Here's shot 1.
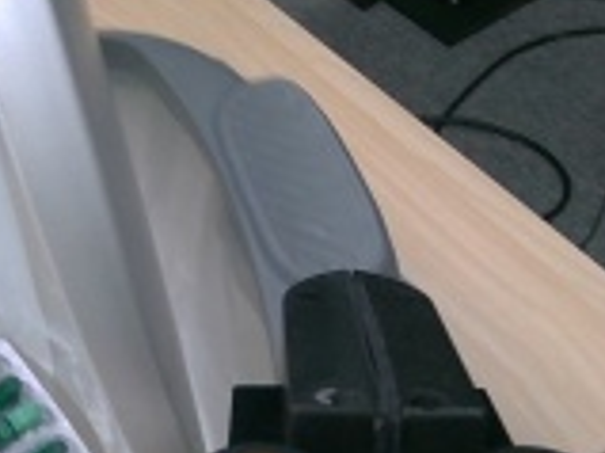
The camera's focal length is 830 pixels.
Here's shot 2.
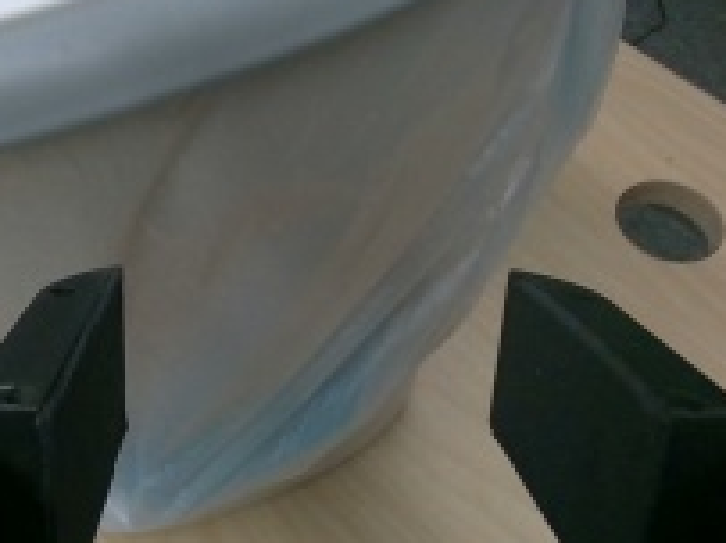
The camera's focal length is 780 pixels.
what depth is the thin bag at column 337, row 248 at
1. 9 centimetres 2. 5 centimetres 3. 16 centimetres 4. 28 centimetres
3
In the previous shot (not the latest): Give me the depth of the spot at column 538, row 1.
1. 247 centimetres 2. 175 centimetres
2
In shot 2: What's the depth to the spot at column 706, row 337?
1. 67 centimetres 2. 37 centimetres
2
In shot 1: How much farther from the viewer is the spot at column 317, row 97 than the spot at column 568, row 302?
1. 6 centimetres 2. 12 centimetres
2
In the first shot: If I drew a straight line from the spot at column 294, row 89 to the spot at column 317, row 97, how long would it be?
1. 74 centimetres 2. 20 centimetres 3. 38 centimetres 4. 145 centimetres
3
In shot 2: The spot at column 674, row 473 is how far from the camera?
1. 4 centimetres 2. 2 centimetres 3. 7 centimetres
3
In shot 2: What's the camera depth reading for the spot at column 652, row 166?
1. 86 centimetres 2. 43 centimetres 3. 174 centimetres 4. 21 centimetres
2
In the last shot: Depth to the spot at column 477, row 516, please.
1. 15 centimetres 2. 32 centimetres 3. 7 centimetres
2
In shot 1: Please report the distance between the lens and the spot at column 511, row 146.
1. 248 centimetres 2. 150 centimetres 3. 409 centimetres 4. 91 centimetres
2
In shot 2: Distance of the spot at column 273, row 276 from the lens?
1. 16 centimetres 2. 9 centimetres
1
